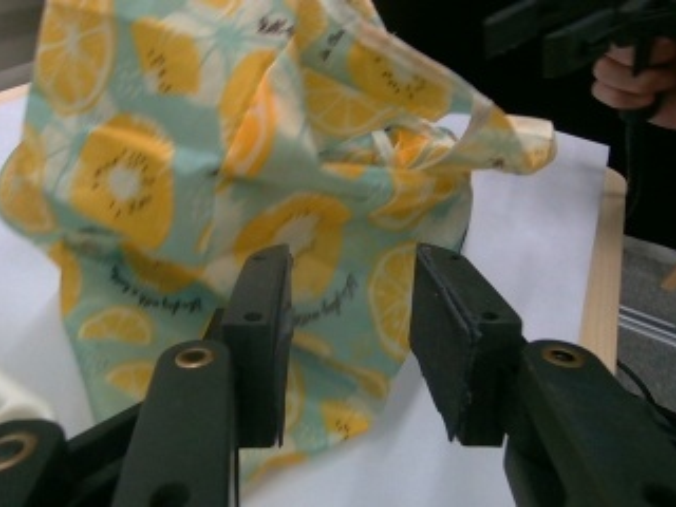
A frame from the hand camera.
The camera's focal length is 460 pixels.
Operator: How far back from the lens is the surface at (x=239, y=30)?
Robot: I'd say 0.136 metres.
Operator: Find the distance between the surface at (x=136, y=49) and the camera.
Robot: Looks like 0.141 metres.
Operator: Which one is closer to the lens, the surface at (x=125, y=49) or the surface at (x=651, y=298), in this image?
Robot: The surface at (x=125, y=49) is nearer.
